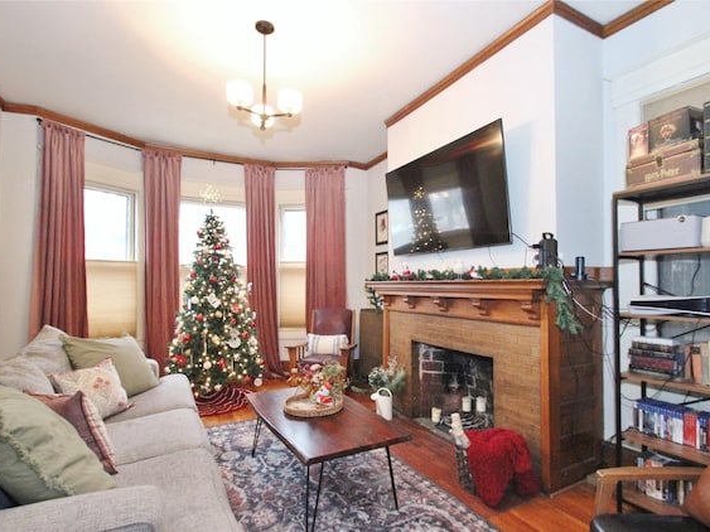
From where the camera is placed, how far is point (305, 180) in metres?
5.44

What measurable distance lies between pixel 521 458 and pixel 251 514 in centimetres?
155

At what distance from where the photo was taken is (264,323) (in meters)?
5.22

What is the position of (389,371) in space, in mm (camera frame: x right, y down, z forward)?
(329, 999, 3715)

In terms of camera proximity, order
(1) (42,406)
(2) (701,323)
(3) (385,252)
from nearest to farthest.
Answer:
(1) (42,406) → (2) (701,323) → (3) (385,252)

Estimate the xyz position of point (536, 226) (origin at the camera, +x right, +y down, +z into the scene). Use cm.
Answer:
(123, -27, 260)

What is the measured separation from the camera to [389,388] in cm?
361

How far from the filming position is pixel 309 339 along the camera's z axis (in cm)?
479

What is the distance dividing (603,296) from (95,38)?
13.1 ft

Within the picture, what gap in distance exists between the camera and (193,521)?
54.0 inches

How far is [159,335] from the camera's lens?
4.65 meters

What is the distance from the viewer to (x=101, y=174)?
14.7 ft

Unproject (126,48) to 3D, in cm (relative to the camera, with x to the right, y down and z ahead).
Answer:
(-170, -162, 299)

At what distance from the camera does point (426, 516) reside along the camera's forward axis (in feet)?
6.89

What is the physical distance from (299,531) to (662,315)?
2186 mm

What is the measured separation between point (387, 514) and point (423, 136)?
303cm

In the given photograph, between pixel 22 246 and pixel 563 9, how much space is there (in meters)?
5.00

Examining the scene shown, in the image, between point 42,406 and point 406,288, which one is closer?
point 42,406

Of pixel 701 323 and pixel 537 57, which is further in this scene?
pixel 537 57

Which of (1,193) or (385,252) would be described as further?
(385,252)

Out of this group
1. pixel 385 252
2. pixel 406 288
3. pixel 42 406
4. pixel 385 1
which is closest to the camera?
pixel 42 406

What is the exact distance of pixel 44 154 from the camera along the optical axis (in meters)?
4.00

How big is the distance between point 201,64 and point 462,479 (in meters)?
3.58
